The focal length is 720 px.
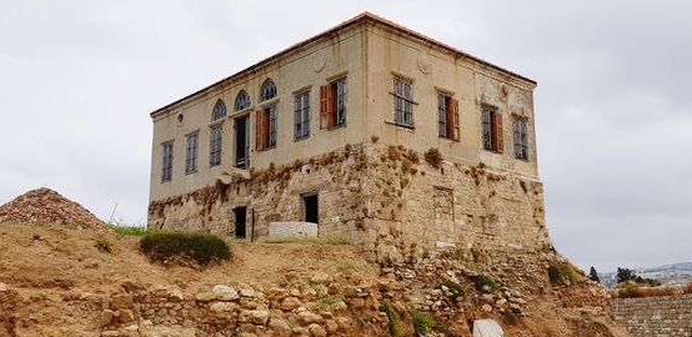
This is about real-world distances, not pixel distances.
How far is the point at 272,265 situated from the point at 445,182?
6.65m

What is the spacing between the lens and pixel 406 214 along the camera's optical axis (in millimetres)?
19918

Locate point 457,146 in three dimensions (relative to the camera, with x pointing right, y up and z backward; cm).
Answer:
(346, 68, -2225)

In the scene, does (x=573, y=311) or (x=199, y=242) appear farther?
(x=573, y=311)

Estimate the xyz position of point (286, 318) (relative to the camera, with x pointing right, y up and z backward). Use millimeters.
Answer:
(-1276, -3238, -15452)

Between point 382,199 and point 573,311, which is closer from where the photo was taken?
point 382,199

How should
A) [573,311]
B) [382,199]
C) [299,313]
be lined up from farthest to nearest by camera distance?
[573,311]
[382,199]
[299,313]

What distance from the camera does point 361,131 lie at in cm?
1986

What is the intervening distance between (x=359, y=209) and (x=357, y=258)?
57.4 inches

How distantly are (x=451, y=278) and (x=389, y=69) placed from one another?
245 inches

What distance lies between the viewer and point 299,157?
21.6 meters

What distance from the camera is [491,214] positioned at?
22636 millimetres

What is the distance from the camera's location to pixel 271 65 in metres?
23.3

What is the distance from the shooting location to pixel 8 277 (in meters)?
12.9

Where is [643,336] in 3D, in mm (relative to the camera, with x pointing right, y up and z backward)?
(10025, -5653, -24234)

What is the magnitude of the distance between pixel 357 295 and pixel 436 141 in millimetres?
6382

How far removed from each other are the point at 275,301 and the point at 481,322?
6.96 m

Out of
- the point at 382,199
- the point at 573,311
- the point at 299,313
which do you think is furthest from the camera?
the point at 573,311

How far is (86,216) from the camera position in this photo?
20667mm

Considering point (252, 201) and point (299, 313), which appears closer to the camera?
point (299, 313)

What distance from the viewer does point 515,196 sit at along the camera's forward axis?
2377 centimetres

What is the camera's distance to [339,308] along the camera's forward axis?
16.4 metres

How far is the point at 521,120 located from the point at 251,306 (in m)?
13.8
